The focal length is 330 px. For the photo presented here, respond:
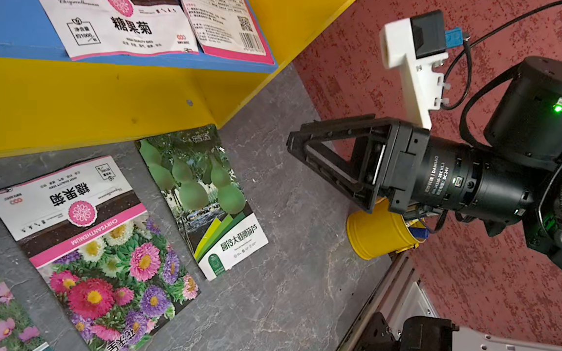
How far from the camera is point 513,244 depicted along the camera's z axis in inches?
24.25

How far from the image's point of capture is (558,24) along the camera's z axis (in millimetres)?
512

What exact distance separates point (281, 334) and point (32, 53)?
1.213ft

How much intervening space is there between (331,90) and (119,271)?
578mm

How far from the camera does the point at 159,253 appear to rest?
35.8 centimetres

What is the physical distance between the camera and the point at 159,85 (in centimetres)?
43.8

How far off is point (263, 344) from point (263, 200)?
0.192 metres

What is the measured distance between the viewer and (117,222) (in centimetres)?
34.3

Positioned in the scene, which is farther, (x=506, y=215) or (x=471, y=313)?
(x=471, y=313)

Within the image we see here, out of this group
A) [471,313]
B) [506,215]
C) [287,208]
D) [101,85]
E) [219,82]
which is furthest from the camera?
[471,313]

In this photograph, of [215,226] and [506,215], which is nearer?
[506,215]

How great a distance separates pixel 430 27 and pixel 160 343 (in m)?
0.358

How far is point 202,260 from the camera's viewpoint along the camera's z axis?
15.36 inches

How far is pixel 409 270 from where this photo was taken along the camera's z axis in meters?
0.728

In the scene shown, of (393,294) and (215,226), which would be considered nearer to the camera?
(215,226)

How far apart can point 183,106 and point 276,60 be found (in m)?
0.142

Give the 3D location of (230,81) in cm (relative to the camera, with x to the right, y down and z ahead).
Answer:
(-6.5, -11.5, 45.2)

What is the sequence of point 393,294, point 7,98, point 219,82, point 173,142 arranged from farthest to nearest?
point 393,294
point 219,82
point 173,142
point 7,98

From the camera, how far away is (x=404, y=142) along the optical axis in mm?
227

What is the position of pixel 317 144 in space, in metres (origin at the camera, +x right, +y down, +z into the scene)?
(0.028, -0.021, 0.252)

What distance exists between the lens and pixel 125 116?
39.2cm

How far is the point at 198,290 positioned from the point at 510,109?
0.338m

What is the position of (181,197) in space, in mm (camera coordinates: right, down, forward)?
(-119, 26, 406)
